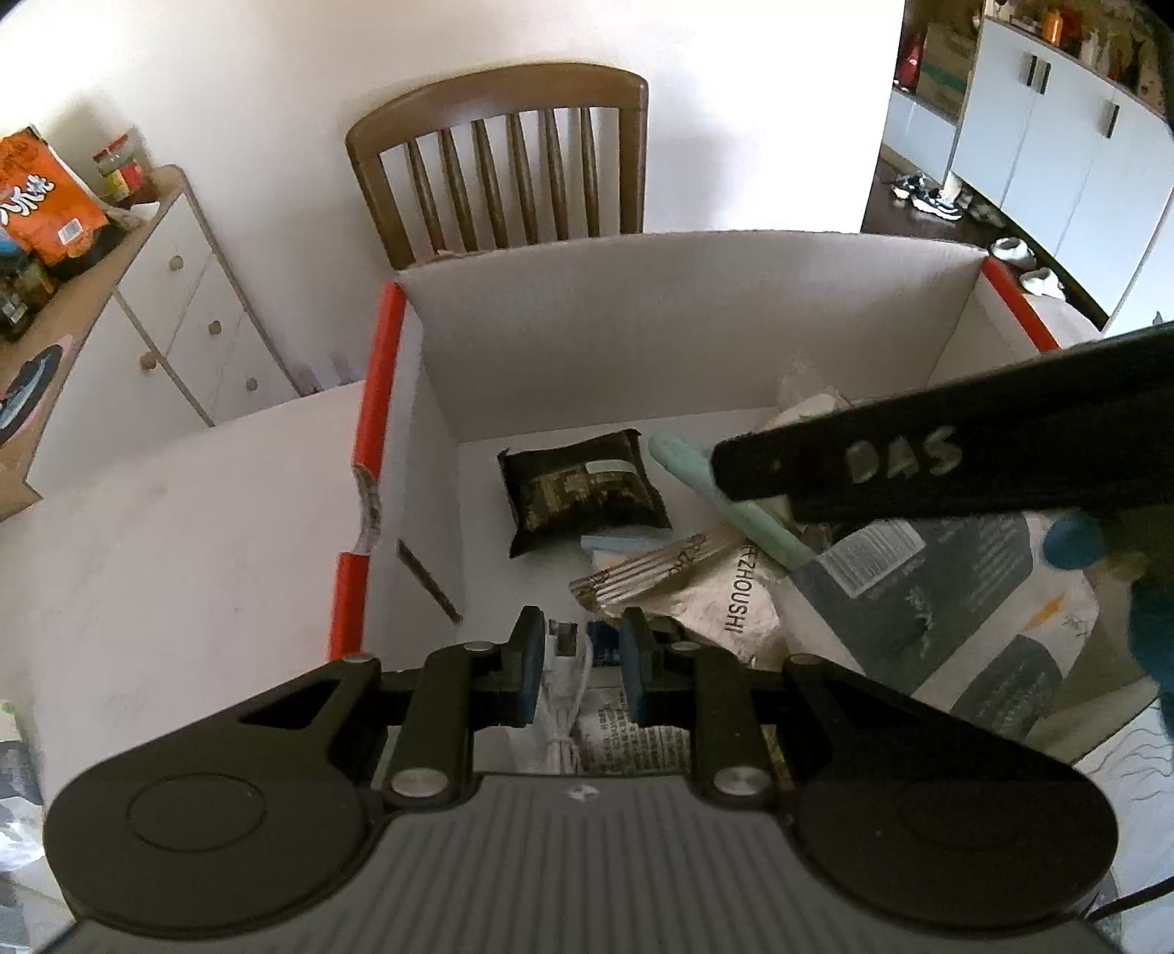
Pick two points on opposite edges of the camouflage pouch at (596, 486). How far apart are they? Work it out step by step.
Physical span: about 6.1 cm
Opposite edges: (509, 503), (648, 477)
Span in the image = sqrt((648 - 509)^2 + (503 - 477)^2) = 141 px
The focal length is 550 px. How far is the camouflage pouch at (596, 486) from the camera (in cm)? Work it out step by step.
Distance from the camera = focal length * physical span / span in the image = 550 * 6.1 / 141 = 23.8 cm
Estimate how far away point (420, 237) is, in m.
0.822
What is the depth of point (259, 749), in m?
0.059
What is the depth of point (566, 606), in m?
0.232
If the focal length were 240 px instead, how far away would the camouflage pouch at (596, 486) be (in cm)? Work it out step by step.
Distance from the camera = focal length * physical span / span in the image = 240 * 6.1 / 141 = 10.4 cm
